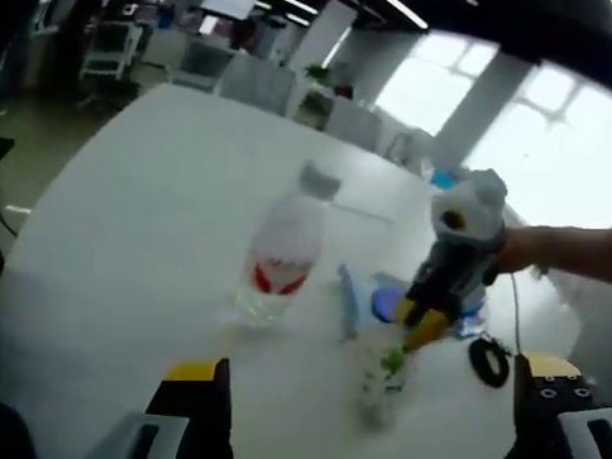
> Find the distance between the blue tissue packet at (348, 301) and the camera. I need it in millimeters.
roughly 357 millimeters
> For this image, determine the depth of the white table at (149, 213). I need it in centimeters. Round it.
roughly 32 centimeters
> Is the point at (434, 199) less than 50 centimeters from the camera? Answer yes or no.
yes
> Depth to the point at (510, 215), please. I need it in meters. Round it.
roughly 2.04 meters
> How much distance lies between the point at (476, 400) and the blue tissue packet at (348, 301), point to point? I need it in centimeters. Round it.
roughly 25 centimeters
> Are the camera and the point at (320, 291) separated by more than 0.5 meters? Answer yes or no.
no
